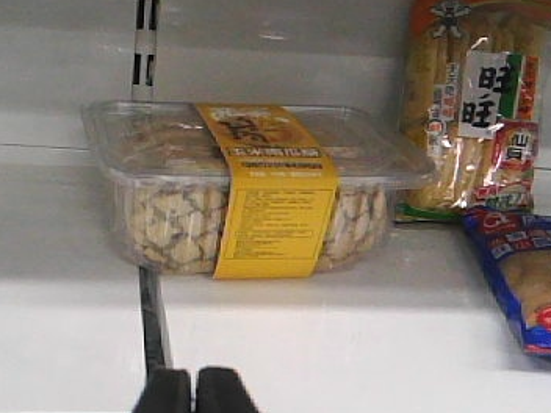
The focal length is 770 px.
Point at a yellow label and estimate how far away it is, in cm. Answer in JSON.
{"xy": [284, 179], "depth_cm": 51.1}
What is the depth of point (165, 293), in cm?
52.9
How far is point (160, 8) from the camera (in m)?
0.670
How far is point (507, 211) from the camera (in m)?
0.651
